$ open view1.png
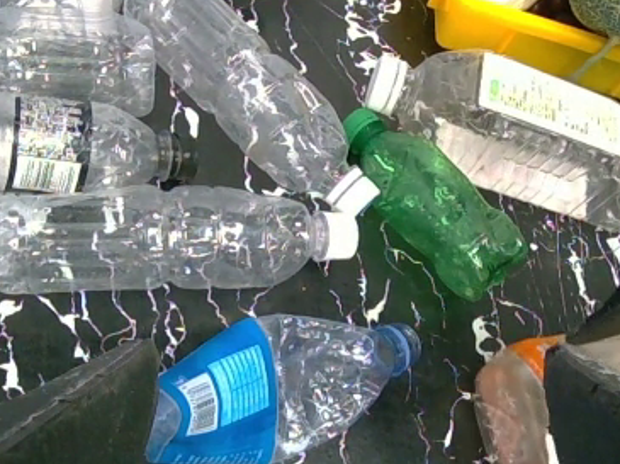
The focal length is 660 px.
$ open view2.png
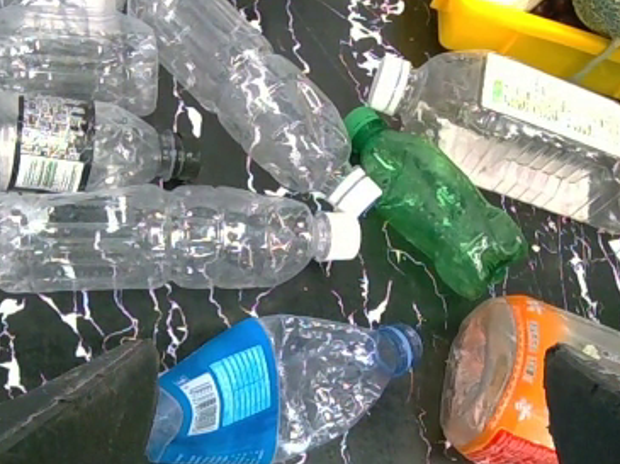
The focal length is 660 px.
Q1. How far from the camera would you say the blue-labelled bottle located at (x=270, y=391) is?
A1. 35 cm

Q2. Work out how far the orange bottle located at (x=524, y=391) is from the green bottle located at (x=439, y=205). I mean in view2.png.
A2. 14 cm

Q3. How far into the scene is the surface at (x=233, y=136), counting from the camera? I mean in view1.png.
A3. 46 cm

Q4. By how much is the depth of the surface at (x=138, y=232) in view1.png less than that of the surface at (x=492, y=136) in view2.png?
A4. 8 cm

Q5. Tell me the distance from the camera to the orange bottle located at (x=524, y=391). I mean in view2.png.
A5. 34 cm

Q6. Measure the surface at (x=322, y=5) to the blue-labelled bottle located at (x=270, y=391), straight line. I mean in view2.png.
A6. 35 cm

